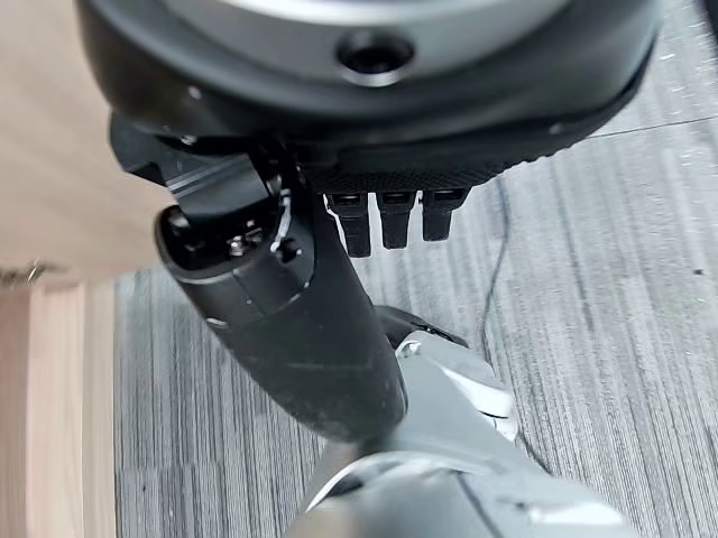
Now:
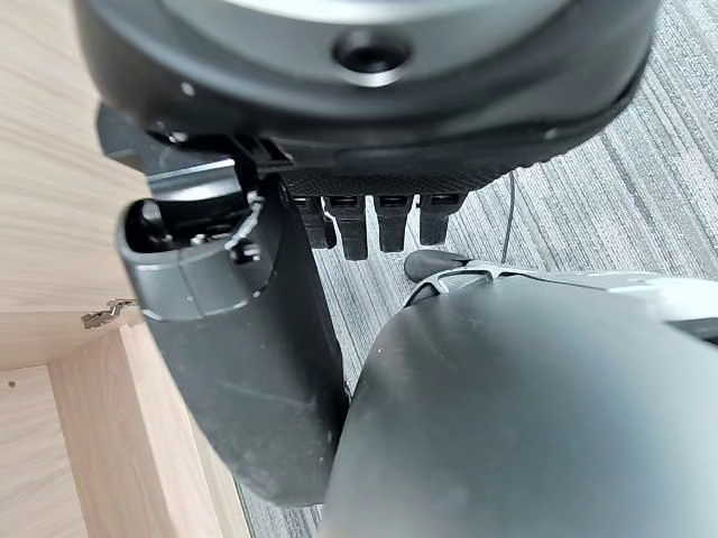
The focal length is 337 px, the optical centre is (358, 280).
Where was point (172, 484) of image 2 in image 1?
[39, 489]
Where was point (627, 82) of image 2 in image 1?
on the gripper
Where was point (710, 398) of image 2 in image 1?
out of view
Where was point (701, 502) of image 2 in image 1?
out of view
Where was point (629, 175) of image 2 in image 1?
[583, 285]
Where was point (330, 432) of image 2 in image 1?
on the gripper
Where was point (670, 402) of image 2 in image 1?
out of view
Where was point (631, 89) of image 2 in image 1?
on the gripper
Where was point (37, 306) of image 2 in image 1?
out of view
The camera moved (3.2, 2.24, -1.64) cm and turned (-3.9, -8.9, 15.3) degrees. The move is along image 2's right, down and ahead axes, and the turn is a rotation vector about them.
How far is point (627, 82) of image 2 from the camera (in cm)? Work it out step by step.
Same point in image 1: it moves with the camera, so can't triangulate
Depth by eye: about 5.4 cm
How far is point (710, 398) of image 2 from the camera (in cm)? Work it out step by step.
Same point in image 1: out of view, so can't triangulate
Depth by eye: about 5.5 cm
